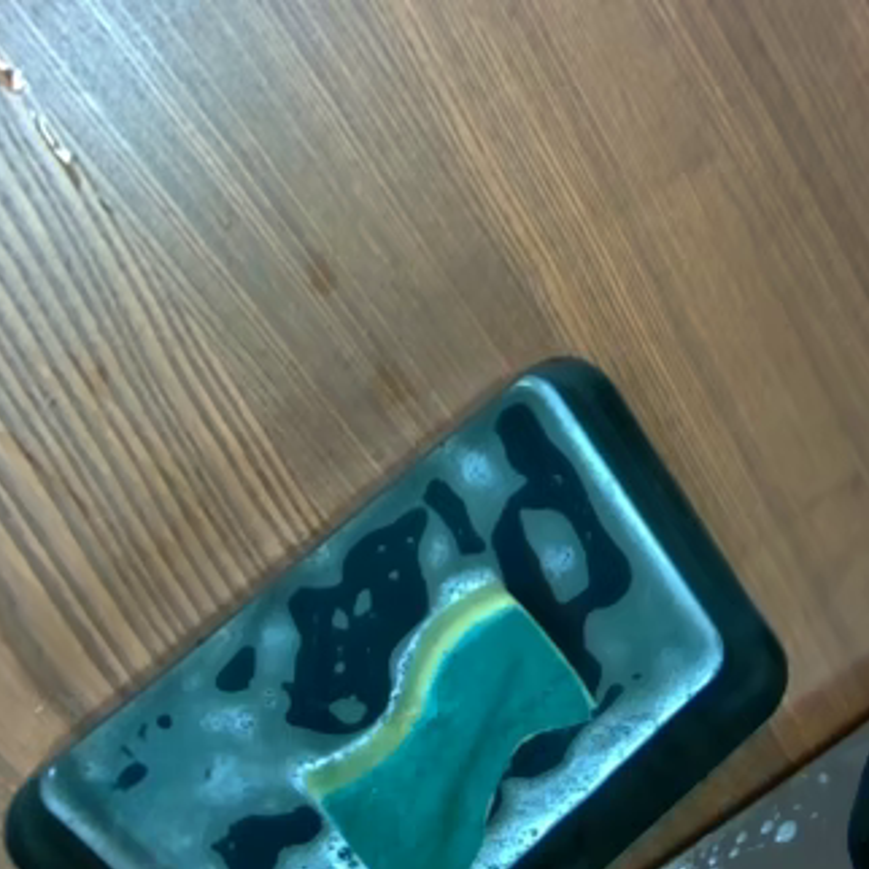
The green sponge lies roughly 279mm from the fingertips.
